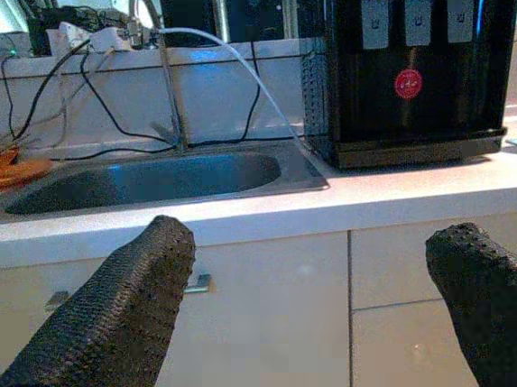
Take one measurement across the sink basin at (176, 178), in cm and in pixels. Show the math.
Actual size ≈ 52.4 cm
Endpoints: (16, 195), (310, 165)
Apparent size = sqrt((310 - 16)^2 + (195 - 165)^2) = 296 px
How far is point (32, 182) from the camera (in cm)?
70.6
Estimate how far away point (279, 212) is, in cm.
43.2
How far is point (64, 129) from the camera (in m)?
0.87
